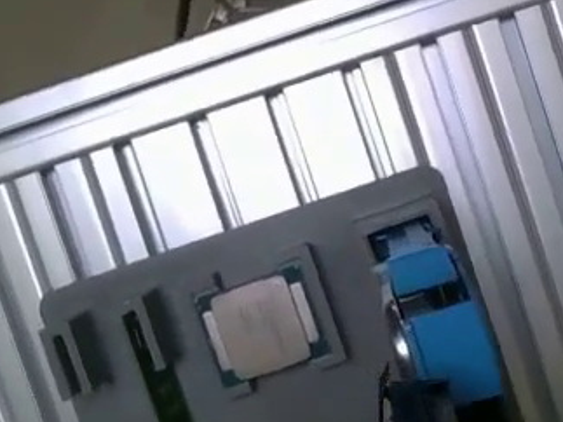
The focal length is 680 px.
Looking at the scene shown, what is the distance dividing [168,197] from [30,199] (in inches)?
2.70

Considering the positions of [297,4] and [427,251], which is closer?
[427,251]

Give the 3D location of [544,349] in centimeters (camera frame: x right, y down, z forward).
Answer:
(12.9, 6.8, 32.3)

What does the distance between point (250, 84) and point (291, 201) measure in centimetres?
6.0

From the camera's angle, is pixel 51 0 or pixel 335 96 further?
pixel 51 0

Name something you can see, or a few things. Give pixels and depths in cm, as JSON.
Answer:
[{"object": "disk", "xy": [436, 326], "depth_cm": 17.2}]

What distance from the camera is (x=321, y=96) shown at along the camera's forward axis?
332 millimetres

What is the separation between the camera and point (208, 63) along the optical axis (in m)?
0.34

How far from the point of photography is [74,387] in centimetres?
32.7

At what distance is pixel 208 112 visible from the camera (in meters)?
0.34

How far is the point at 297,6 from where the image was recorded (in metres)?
0.33

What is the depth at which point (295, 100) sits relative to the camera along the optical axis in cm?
33.4

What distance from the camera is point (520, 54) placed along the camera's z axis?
32.1 cm

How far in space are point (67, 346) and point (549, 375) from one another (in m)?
0.23

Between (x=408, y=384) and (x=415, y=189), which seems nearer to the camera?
(x=408, y=384)

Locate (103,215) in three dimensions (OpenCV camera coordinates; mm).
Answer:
(-87, 2, 349)

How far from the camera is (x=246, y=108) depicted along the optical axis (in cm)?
33.7

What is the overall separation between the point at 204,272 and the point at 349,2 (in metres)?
0.15
